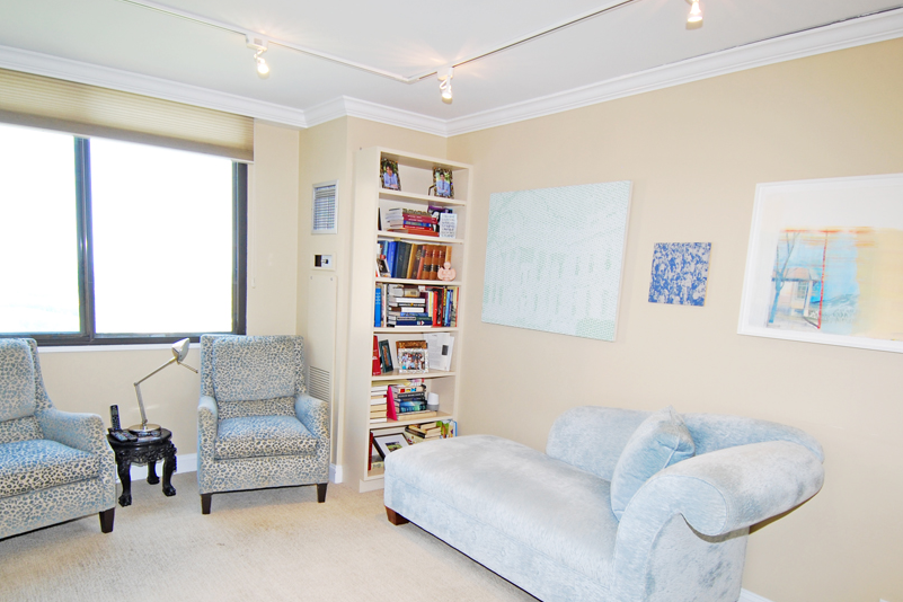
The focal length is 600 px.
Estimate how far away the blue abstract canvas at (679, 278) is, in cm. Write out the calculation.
Opposite edges: (680, 242), (680, 304)
Physical size ≈ 31.2 cm
Size in pixels = 304 - 242 = 62 px
Distance = focal length × physical size / size in pixels = 600 × 31.2 / 62 = 301.9 cm
